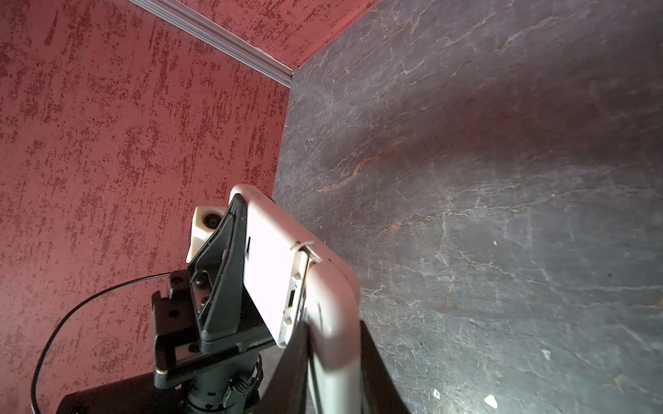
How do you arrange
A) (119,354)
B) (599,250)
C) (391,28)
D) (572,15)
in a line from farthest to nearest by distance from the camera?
(119,354) → (391,28) → (572,15) → (599,250)

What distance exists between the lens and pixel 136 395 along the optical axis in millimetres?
169

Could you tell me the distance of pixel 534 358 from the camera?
176 mm

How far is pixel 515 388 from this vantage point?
0.182 metres

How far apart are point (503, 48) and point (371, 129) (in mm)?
170

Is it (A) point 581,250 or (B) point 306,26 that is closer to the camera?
(A) point 581,250

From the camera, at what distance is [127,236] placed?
1.592 feet

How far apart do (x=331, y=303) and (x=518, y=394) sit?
21.0 centimetres

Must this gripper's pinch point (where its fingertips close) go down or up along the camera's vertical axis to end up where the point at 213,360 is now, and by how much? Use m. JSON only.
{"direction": "down", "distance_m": 0.045}

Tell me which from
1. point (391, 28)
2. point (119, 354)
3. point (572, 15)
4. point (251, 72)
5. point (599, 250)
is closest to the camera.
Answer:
point (599, 250)

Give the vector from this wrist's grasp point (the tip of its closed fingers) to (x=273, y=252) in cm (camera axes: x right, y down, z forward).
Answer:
(-2.7, -2.6, 2.6)

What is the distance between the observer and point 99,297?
1.519ft

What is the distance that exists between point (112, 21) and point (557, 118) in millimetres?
729

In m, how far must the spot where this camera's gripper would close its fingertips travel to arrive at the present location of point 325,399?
0.022

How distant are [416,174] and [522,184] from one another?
10.3 centimetres

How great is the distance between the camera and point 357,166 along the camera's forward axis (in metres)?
0.369

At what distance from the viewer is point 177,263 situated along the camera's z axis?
0.539 metres

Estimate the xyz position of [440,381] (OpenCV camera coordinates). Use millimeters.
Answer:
(108, 162, 223)

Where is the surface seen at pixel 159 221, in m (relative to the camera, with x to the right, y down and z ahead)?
(-0.373, 0.042, 0.517)

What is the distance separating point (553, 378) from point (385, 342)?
0.148m

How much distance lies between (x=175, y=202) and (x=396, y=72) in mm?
521

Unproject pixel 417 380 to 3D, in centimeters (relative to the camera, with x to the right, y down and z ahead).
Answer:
(9.3, 17.3, 23.9)

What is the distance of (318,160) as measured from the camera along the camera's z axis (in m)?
0.461

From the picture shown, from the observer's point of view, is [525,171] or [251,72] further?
[251,72]

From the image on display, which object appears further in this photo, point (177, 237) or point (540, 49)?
point (177, 237)

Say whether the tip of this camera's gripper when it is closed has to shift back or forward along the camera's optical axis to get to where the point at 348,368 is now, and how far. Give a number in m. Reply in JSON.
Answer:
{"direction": "back", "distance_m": 0.022}

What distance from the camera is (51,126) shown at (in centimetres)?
41.9
